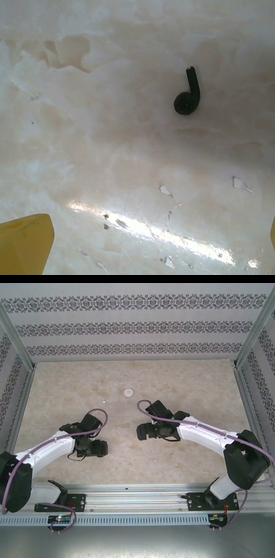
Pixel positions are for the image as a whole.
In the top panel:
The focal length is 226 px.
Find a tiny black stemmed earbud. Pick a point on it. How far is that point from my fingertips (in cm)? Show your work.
Where the fingertips would meet: at (162, 225), depth ≈ 9.3 cm
Tiny black stemmed earbud: at (187, 97), depth ≈ 15.0 cm
Ahead = object depth - fingertip depth = 15.0 - 9.3 = 5.7 cm
Right of the fingertips ≈ 1.7 cm
Down from the fingertips ≈ -6.3 cm
Total distance = sqrt(ahead^2 + right^2 + down^2) = sqrt(5.7^2 + 1.7^2 + (-6.3)^2) = 8.7 cm
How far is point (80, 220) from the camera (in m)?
0.178
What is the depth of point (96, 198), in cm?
17.5
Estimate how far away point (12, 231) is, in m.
0.074
